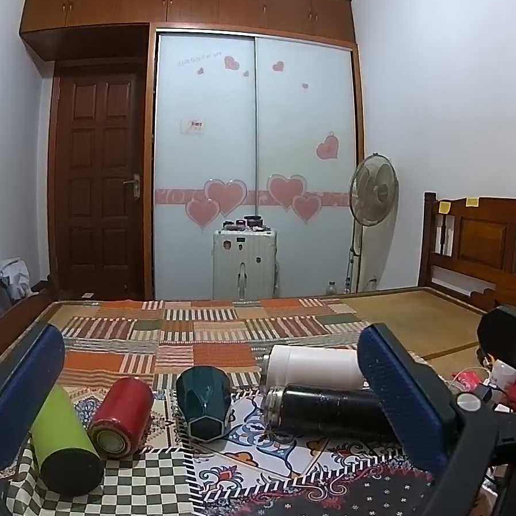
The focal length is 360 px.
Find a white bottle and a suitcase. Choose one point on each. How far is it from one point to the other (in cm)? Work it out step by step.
White bottle: at (312, 367), depth ≈ 43.0 cm
Suitcase: at (245, 263), depth ≈ 202.1 cm
Gap in the image plane ≈ 6.5 cm
Depth gap = 202.1 − 43.0 = 159.1 cm
Distance = √(gap in the image plane² + depth gap²) = √(6.5² + 159.1²) = 159.2 cm
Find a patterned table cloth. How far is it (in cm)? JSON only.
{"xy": [154, 505], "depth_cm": 25.8}
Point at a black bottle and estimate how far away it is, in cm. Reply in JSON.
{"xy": [330, 411], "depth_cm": 35.3}
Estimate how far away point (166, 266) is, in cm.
237.7
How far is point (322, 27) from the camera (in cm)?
232.3
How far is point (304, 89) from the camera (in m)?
2.361
